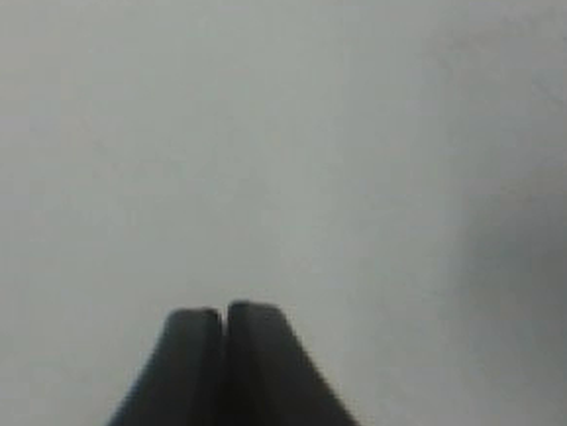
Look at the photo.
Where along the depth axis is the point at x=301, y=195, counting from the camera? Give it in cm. 20.0
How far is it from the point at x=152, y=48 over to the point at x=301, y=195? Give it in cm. 4.8
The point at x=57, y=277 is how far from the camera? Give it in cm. 22.1
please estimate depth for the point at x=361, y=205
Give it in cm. 19.5
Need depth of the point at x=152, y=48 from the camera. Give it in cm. 21.2
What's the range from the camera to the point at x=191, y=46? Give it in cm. 20.9
